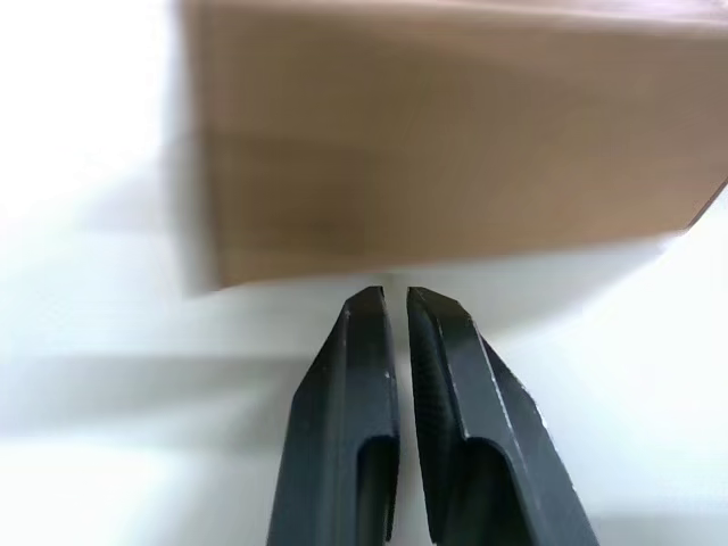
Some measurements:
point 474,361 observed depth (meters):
0.068
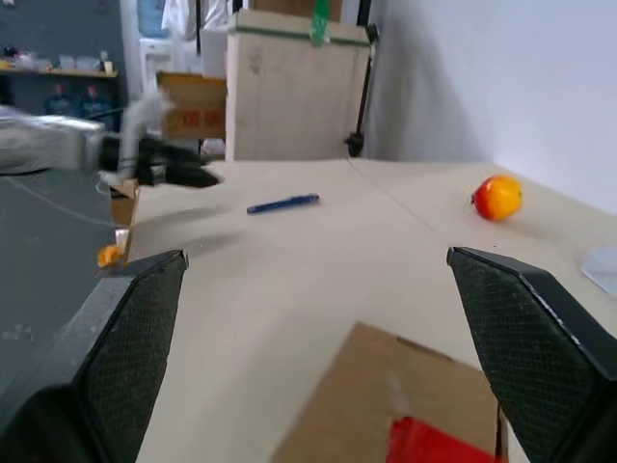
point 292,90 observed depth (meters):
1.019
